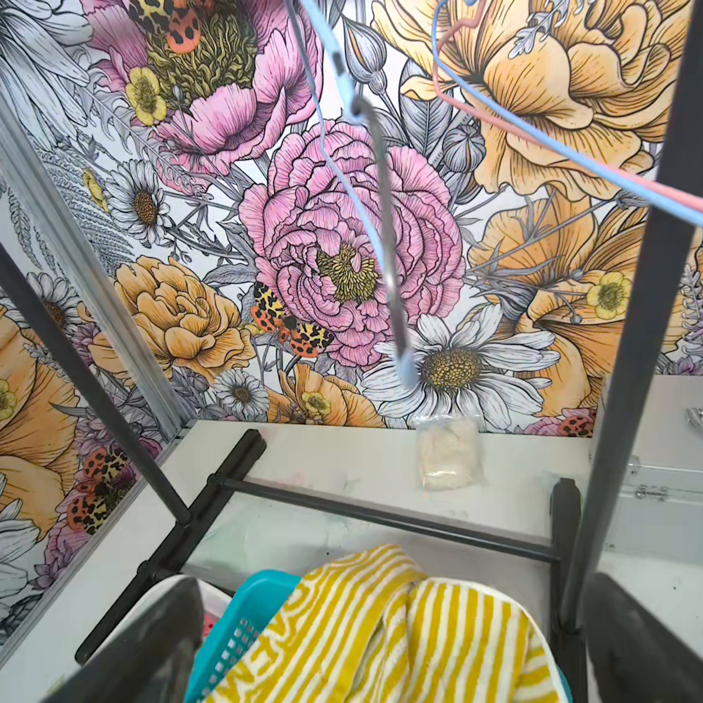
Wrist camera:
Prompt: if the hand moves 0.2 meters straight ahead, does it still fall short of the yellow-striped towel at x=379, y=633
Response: no

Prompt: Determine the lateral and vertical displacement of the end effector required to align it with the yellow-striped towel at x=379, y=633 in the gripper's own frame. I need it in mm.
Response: left by 13 millimeters / down by 291 millimeters

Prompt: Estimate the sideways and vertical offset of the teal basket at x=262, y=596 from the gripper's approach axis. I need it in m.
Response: left by 0.151 meters / down by 0.336 meters

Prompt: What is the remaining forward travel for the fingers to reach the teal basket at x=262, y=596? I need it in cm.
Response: 23.3 centimeters

